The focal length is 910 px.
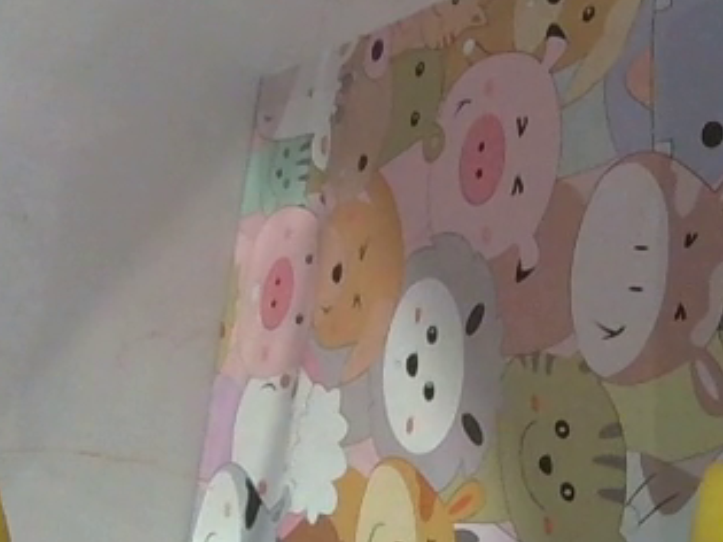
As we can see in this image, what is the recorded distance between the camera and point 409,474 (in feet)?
0.894

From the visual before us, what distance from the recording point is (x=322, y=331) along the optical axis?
12.65 inches

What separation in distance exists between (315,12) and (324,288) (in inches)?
6.28

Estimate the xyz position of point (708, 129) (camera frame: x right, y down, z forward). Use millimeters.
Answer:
(74, -30, 192)

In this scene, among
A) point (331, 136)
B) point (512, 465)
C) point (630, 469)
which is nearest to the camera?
point (630, 469)

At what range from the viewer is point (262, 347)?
356 millimetres

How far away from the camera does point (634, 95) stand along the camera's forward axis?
0.685ft

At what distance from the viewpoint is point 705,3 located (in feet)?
0.633

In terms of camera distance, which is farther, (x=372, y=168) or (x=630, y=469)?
(x=372, y=168)

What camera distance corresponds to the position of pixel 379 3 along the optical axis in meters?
0.440

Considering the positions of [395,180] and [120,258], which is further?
[120,258]

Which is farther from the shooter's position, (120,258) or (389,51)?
(120,258)

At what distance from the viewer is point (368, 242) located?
0.301 meters

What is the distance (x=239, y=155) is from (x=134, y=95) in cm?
5.4

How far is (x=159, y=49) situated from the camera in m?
0.372

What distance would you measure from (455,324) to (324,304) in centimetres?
7.2

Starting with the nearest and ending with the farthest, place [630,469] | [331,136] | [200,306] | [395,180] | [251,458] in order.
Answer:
1. [630,469]
2. [395,180]
3. [331,136]
4. [251,458]
5. [200,306]

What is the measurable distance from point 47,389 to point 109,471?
0.042 meters

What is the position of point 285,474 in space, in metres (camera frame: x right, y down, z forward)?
(-0.027, 0.072, 0.330)

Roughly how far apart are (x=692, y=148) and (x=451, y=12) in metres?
0.103

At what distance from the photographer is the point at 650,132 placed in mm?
205

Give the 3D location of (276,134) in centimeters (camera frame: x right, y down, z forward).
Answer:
(-3.5, -5.7, 37.1)
